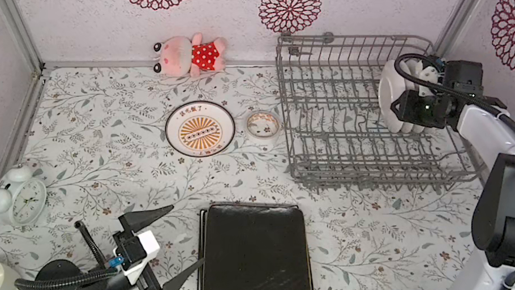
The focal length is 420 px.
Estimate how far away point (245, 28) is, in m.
1.199
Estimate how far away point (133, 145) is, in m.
1.058
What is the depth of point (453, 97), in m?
0.734
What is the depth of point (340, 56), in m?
1.237
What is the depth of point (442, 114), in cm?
73.2
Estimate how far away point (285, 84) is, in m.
1.177
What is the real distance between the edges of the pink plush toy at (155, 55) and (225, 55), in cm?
19.7
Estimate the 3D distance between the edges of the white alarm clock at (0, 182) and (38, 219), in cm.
12.1
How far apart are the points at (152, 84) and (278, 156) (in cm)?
41.0
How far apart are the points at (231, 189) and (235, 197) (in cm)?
2.4
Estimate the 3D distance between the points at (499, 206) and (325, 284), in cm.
43.3
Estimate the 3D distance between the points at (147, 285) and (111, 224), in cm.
35.5
